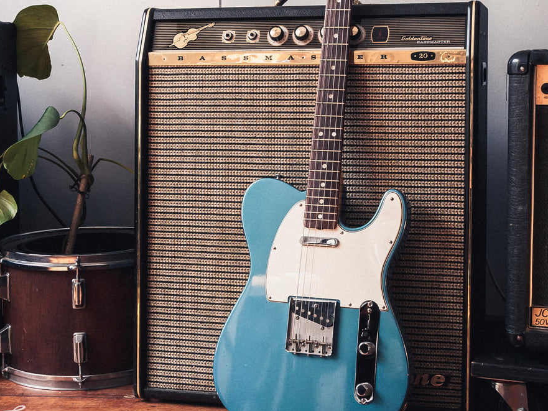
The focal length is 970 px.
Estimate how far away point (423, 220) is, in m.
1.687
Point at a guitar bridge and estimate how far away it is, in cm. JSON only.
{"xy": [310, 326], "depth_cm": 161.0}
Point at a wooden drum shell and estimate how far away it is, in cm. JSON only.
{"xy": [60, 318], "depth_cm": 180.2}
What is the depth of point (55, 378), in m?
1.818
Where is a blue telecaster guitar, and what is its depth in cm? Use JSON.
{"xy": [316, 261], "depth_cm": 163.3}
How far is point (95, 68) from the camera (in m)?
2.174
